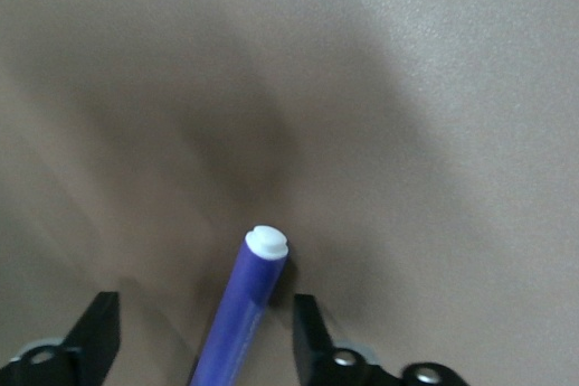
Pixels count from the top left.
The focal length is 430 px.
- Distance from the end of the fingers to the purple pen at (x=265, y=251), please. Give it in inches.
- 1.8 inches
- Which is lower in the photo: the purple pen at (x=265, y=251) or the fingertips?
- the fingertips
